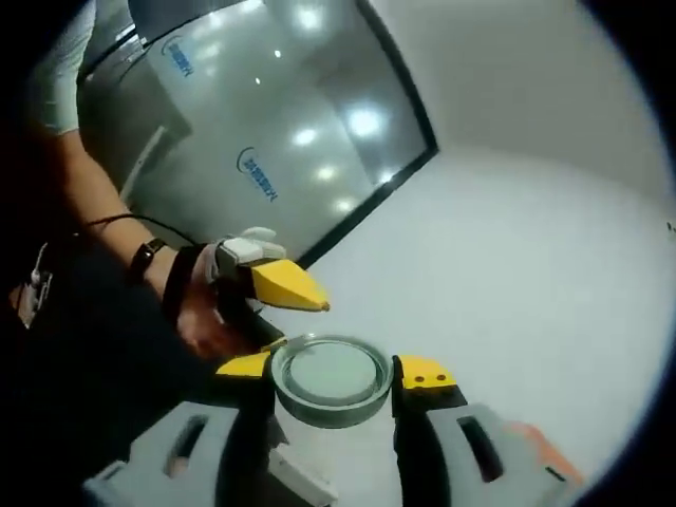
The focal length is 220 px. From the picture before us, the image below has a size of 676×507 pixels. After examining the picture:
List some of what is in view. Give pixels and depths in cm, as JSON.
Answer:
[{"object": "lid", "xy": [332, 378], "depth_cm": 8.8}]

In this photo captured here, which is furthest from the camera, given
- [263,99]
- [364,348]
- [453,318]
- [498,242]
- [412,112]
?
[412,112]

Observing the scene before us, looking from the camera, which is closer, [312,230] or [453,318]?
[453,318]

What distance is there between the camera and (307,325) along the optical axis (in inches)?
30.90

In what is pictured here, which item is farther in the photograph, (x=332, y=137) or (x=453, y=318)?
(x=332, y=137)

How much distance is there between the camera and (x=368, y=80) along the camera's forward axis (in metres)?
0.882

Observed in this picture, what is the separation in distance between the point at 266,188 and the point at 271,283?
2.700 ft

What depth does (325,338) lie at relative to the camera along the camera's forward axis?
118mm

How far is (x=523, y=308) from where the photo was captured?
0.440m

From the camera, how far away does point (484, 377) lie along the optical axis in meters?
0.390

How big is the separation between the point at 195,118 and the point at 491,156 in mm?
1446

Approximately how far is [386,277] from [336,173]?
52.4 centimetres

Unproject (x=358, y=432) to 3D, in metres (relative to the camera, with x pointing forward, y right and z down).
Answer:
(0.437, 0.059, 0.466)

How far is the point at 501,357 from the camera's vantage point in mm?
398

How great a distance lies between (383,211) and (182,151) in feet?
3.069

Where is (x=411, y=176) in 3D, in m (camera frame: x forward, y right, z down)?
(1.172, 0.430, -0.432)

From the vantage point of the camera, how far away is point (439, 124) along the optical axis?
1.113 meters

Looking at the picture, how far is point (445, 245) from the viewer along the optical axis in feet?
2.422
